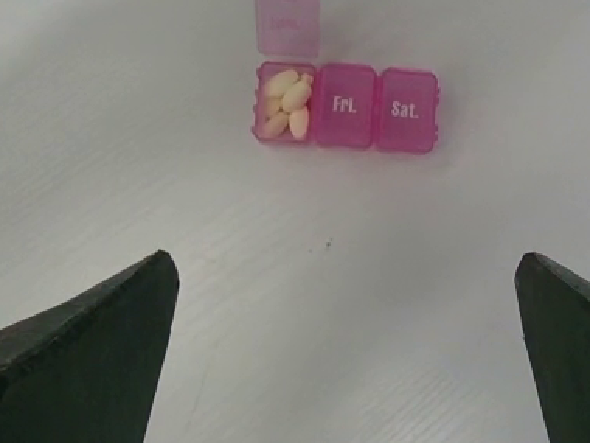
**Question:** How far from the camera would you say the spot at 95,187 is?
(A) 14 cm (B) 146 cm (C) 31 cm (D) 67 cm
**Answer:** (C)

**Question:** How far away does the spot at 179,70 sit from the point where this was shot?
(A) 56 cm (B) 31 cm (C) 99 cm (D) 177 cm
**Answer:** (B)

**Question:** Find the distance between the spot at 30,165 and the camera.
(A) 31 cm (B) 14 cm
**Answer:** (A)

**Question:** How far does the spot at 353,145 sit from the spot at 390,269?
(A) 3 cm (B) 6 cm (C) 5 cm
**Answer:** (B)

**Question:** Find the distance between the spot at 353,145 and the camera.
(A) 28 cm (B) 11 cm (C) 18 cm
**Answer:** (A)

